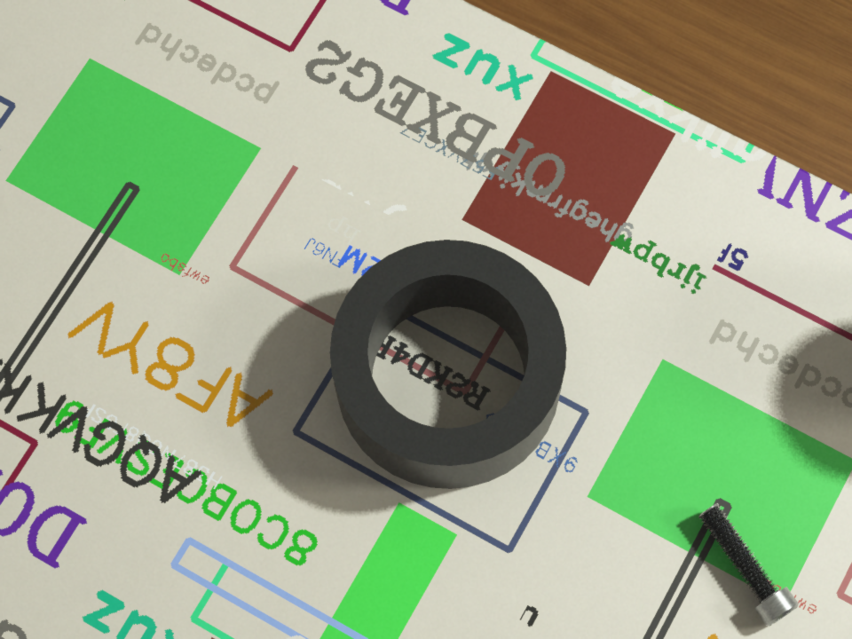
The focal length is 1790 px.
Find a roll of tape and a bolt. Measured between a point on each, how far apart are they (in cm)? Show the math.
Roll of tape: at (437, 287), depth ≈ 87.4 cm
Bolt: at (749, 568), depth ≈ 84.8 cm
Offset across the image ≈ 19.9 cm
Depth offset = 87.4 - 84.8 = 2.6 cm
Total distance = √(offset across the image² + depth offset²) = √(19.9² + 2.6²) = 20.1 cm
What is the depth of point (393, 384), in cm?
89.1
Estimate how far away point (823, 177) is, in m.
1.847
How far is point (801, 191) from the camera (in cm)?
92.1
